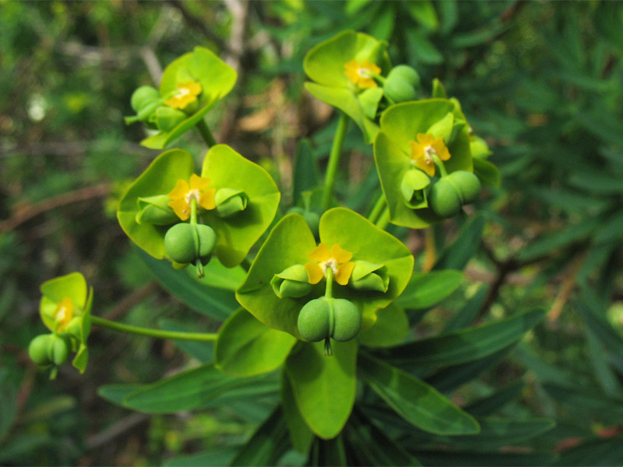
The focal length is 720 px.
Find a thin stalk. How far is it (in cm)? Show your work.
Pixel: (153, 331)
Edges: (91, 321), (216, 338)
Span in pixels = sqrt((216 - 91)^2 + (338 - 321)^2) = 126 px
Real span: about 1.7 cm
Distance from the camera = focal length * real span / span in pixels = 720 * 1.7 / 126 = 9.7 cm
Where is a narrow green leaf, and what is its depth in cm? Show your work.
Pixel: (462, 342)
Edges: (383, 358), (543, 314)
Span in pixels = sqrt((543 - 383)^2 + (358 - 314)^2) = 166 px
Real span: about 2.7 cm
Distance from the camera = focal length * real span / span in pixels = 720 * 2.7 / 166 = 11.7 cm
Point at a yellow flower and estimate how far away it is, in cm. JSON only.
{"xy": [329, 261], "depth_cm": 8.6}
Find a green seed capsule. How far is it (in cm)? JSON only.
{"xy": [189, 243], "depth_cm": 8.6}
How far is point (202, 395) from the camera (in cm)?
11.0
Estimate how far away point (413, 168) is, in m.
0.094
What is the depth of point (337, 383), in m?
0.101
